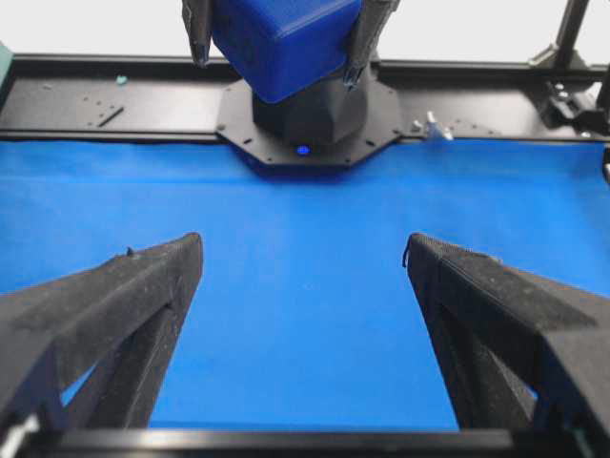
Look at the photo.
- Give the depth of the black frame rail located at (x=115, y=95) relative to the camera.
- Seen from the camera, the black frame rail located at (x=115, y=95) lies at a depth of 73.3 cm.
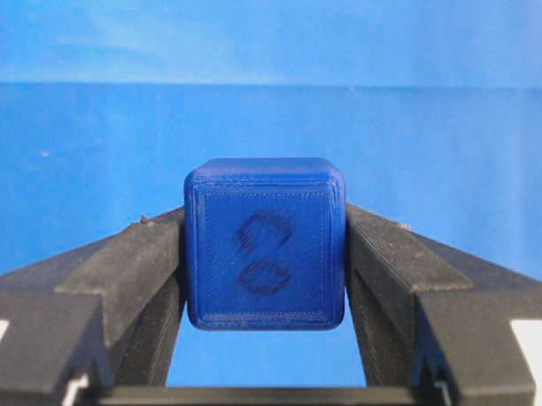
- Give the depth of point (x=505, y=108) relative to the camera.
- Seen from the camera, point (x=505, y=108) lies at a depth of 30.8 cm.
